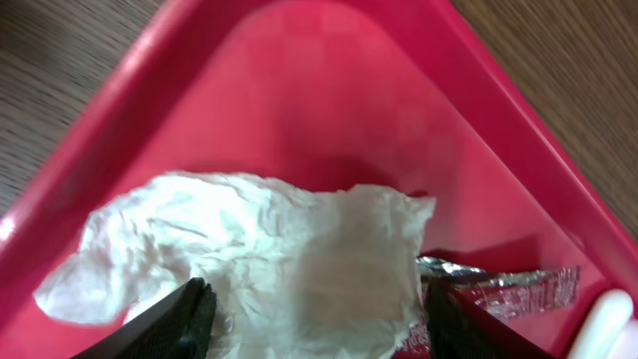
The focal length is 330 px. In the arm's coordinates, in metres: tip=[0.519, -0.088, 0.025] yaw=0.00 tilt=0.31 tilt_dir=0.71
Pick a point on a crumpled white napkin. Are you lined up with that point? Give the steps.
Crumpled white napkin: at (260, 250)
Going straight down, the gripper lands at: (308, 272)
Error right in the picture ≈ -0.015 m
Error up in the picture ≈ 0.007 m
Picture right, in the arm's axes = (cos(yaw), sin(yaw)) = (cos(0.00), sin(0.00)) = (1.000, 0.000)
Picture up, in the arm's axes = (-sin(yaw), cos(yaw)) = (0.000, 1.000)
Move = error right * picture right + error up * picture up = -0.015 * (1.000, 0.000) + 0.007 * (0.000, 1.000) = (-0.015, 0.007) m
New position = tip + move = (0.519, -0.088) + (-0.015, 0.007) = (0.504, -0.081) m
Length of the move = sqrt((-0.015)^2 + 0.007^2) = 0.017 m
Lined up (within 0.02 m)? 0.017 < 0.02, so yes
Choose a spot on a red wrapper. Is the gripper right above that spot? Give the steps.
Red wrapper: at (508, 284)
Going straight down, the gripper lands at: (308, 272)
Error right in the picture ≈ 0.097 m
Error up in the picture ≈ -0.027 m
Picture right, in the arm's axes = (cos(yaw), sin(yaw)) = (cos(0.00), sin(0.00)) = (1.000, 0.000)
Picture up, in the arm's axes = (-sin(yaw), cos(yaw)) = (0.000, 1.000)
Move = error right * picture right + error up * picture up = 0.097 * (1.000, 0.000) + (-0.027) * (0.000, 1.000) = (0.097, -0.027) m
New position = tip + move = (0.519, -0.088) + (0.097, -0.027) = (0.616, -0.115) m
Length of the move = sqrt(0.097^2 + (-0.027)^2) = 0.101 m
Lined up (within 0.02 m)? 0.101 >= 0.02, so no
